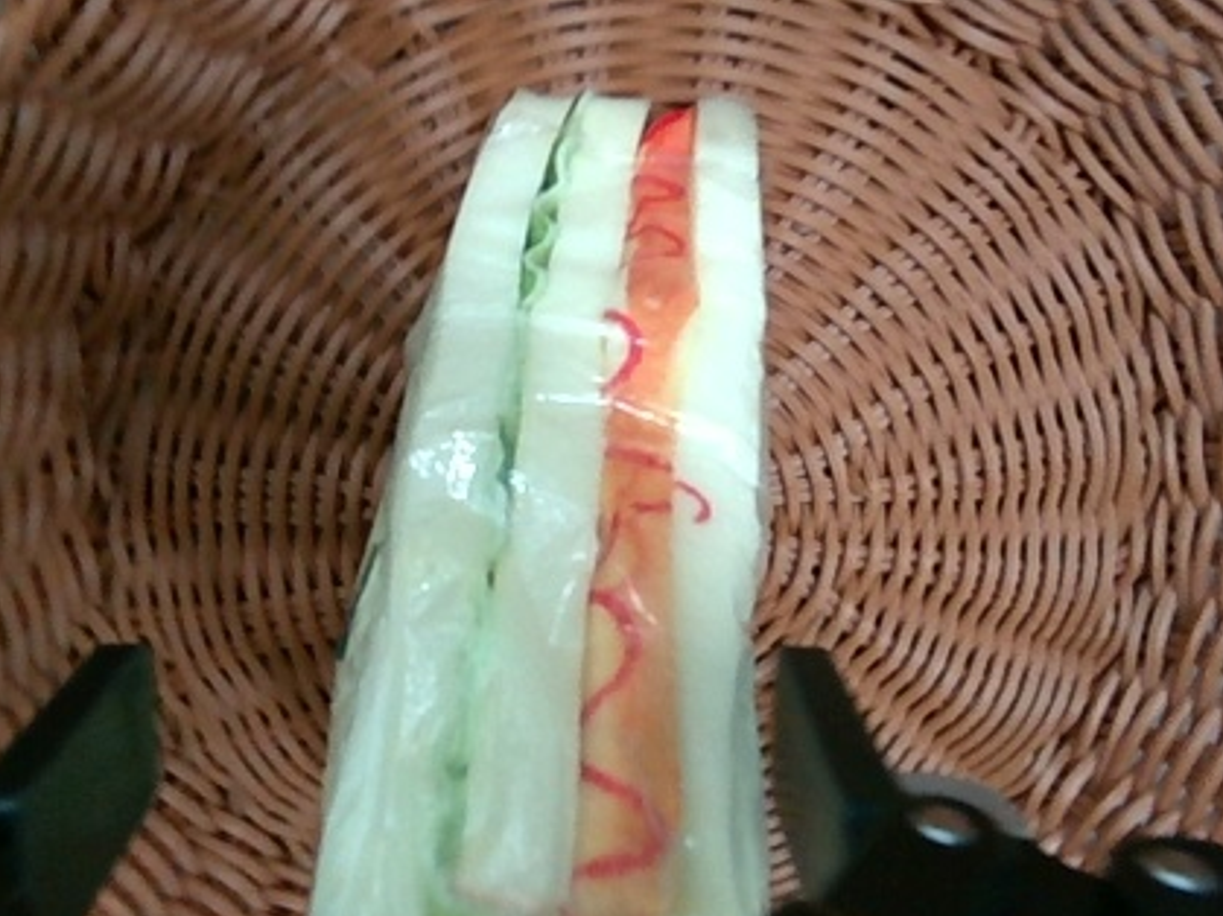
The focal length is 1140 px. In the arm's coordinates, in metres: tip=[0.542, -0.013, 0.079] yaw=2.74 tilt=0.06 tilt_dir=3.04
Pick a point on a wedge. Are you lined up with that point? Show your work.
Wedge: at (462, 821)
Spot straight below the gripper: (472, 672)
Error right in the picture ~ -0.001 m
Error up in the picture ~ 0.003 m
Picture right, in the arm's axes = (cos(yaw), sin(yaw)) = (cos(2.74), sin(2.74)) = (-0.920, 0.391)
Picture up, in the arm's axes = (-sin(yaw), cos(yaw)) = (-0.391, -0.920)
Move = error right * picture right + error up * picture up = -0.001 * (-0.920, 0.391) + 0.003 * (-0.391, -0.920) = (0.000, -0.003) m
New position = tip + move = (0.542, -0.013) + (0.000, -0.003) = (0.542, -0.016) m
Distance to move = sqrt(0.000**2 + (-0.003)**2) = 0.003 m
Lined up (within 0.02 m)? 0.003 < 0.02, so yes
